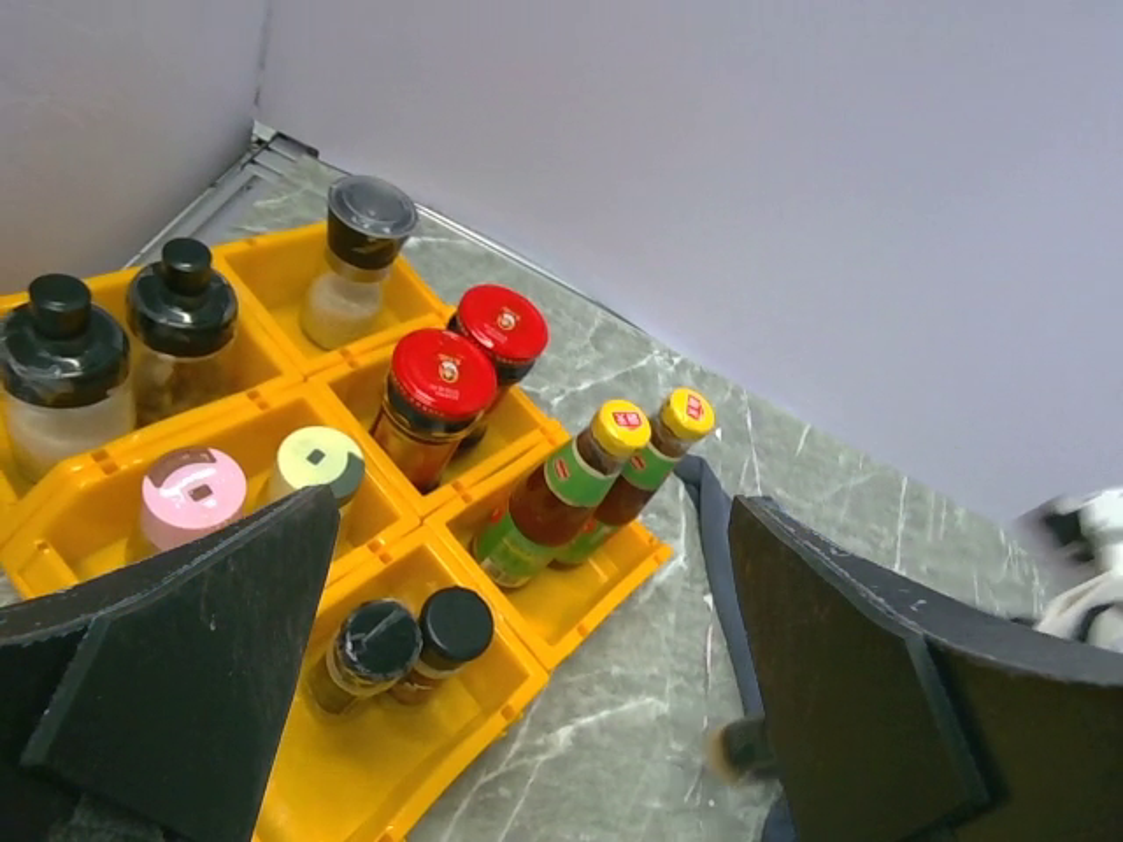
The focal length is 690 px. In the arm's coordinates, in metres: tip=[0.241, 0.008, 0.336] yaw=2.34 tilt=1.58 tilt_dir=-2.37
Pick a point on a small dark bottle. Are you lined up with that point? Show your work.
Small dark bottle: at (458, 627)
Where the gripper would land if it went straight down: (281, 796)
Offset right in the image ≈ 0.055 m
Offset up in the image ≈ 0.068 m
Image right, in the arm's axes = (cos(yaw), sin(yaw)) = (cos(2.34), sin(2.34)) = (-0.696, 0.718)
Image up, in the arm's axes = (-sin(yaw), cos(yaw)) = (-0.718, -0.696)
Move = offset right × image right + offset up × image up = 0.055 × (-0.696, 0.718) + 0.068 × (-0.718, -0.696) = (-0.087, -0.008) m
Goal = tip + move = (0.241, 0.008) + (-0.087, -0.008) = (0.154, 0.000) m
Distance to move = √((-0.087)² + (-0.008)²) = 0.087 m
Lined up (within 0.02 m)? 0.087 ≥ 0.02, so no
